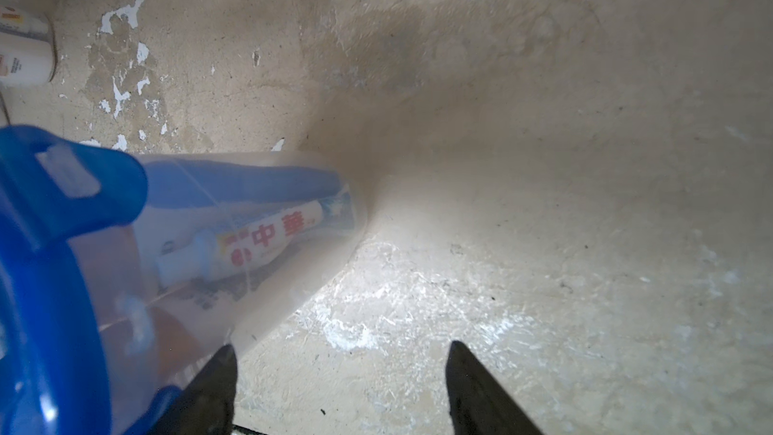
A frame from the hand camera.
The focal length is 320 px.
> Work out how far the gripper fingertips are from the blue clip lid. Roughly is fine.
About 9 centimetres
